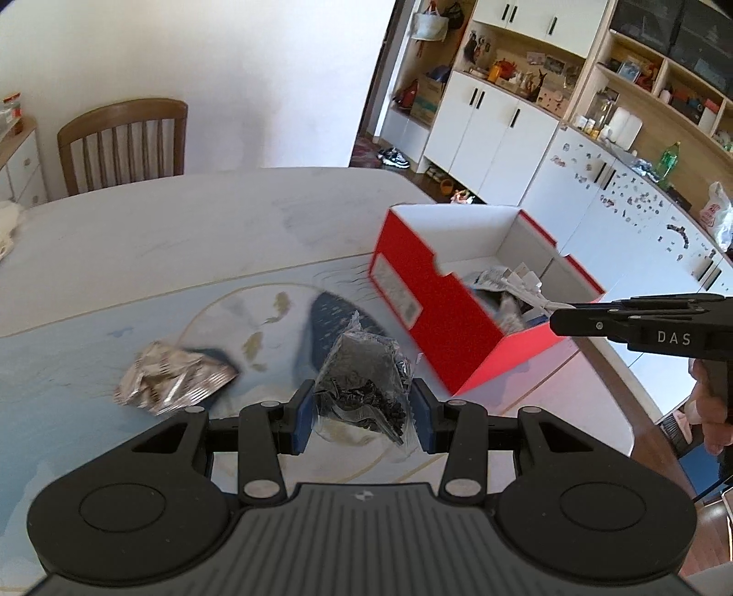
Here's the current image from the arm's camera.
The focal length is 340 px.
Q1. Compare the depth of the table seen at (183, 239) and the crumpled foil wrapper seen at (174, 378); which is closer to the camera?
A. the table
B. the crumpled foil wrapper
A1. B. the crumpled foil wrapper

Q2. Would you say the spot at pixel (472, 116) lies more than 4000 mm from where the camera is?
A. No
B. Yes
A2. A. No

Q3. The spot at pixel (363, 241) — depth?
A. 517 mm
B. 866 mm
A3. A. 517 mm

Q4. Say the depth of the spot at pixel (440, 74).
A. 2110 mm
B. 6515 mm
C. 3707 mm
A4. A. 2110 mm

